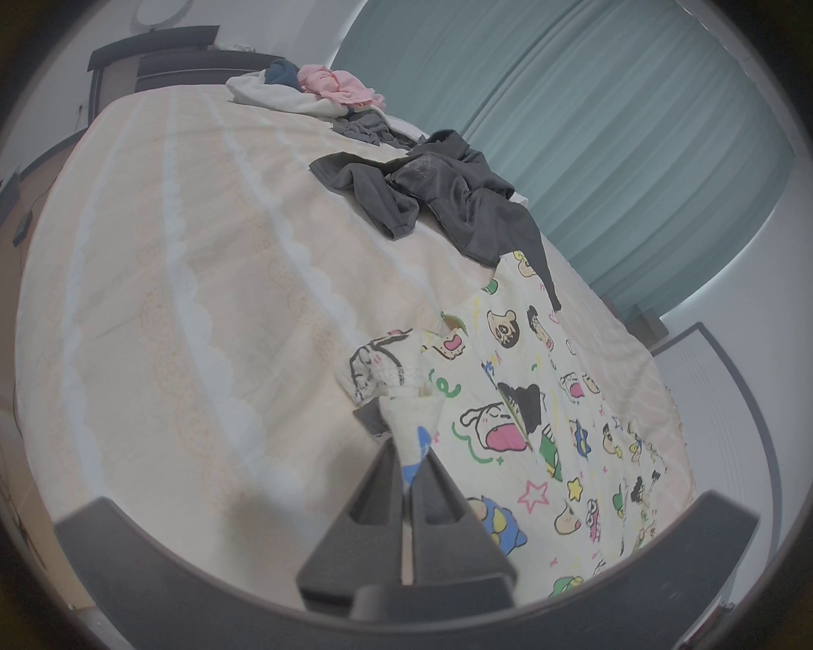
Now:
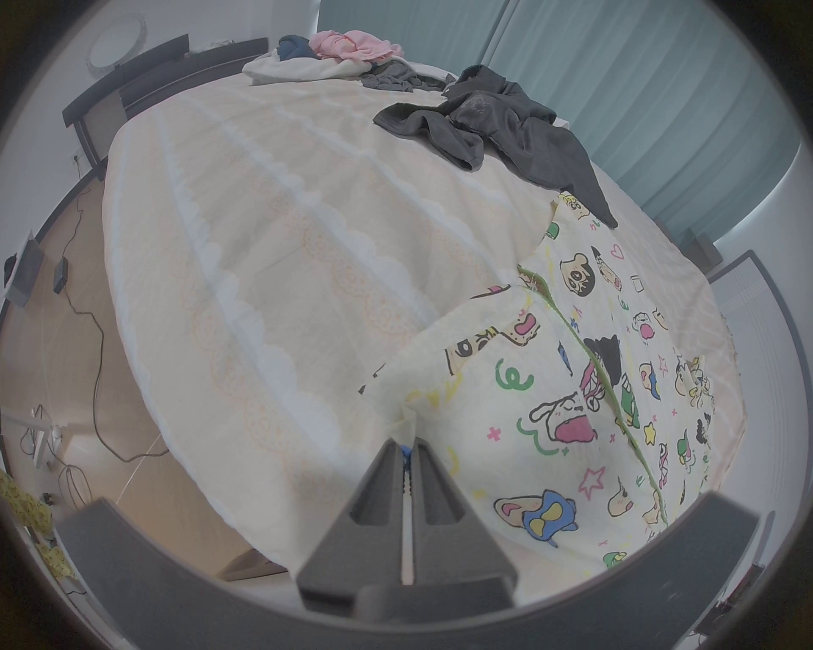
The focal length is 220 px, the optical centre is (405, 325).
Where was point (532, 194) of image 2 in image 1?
[464, 272]
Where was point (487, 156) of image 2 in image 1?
[419, 224]
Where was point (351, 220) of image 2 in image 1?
[204, 288]
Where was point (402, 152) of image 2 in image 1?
[319, 207]
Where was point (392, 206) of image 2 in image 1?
[264, 275]
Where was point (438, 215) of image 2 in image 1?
[318, 293]
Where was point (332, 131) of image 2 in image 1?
[257, 170]
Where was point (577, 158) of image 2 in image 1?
[527, 237]
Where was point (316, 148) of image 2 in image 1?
[226, 187]
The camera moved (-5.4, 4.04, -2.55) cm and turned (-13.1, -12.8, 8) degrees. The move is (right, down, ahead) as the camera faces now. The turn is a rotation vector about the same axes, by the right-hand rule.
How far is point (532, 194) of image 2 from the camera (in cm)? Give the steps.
Match in image 1: (464, 272)
Lens distortion: too large to triangulate
Depth by eye ≈ 21.4 cm
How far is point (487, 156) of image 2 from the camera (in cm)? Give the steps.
Match in image 1: (419, 224)
Lens distortion: too large to triangulate
Depth by eye ≈ 22.6 cm
